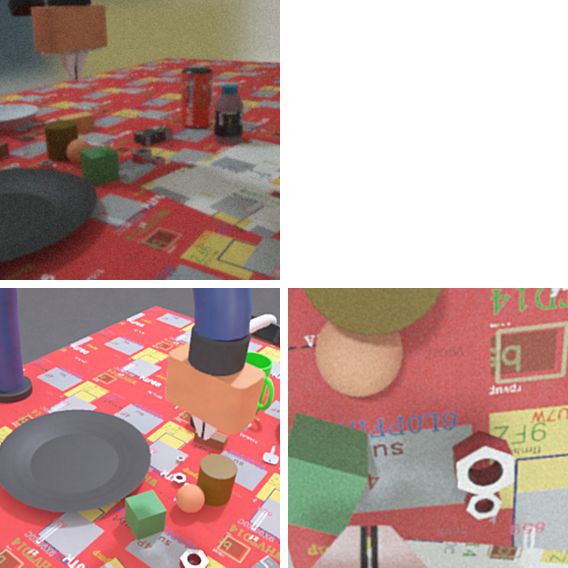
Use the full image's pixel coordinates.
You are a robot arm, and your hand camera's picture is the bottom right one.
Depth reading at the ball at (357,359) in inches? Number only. 8.8
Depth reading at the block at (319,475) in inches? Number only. 10.0
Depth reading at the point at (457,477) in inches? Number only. 11.8
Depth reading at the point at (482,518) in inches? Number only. 13.4
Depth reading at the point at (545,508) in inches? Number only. 13.4
